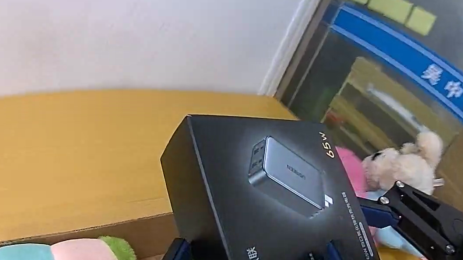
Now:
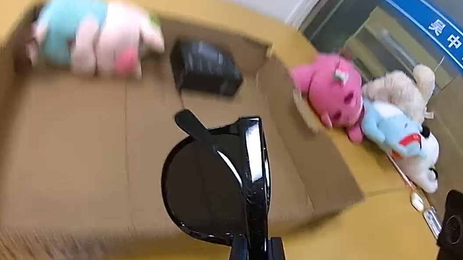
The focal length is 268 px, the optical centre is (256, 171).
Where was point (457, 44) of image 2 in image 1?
[458, 92]
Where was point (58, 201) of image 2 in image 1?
out of view
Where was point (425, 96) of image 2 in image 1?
[433, 165]
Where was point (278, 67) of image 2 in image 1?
hidden
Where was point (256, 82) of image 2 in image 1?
hidden
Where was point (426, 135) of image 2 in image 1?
hidden
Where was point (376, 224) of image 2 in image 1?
out of view
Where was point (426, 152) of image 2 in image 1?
hidden
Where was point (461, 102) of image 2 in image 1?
out of view
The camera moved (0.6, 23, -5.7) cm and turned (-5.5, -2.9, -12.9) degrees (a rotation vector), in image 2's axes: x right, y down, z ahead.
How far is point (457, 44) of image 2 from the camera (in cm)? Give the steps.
Match in image 1: (458, 92)
Lens distortion: too large to triangulate
Depth ≈ 53.6 cm
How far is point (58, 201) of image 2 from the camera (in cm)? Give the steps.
Match in image 1: out of view, so can't triangulate
Depth ≈ 19.5 cm
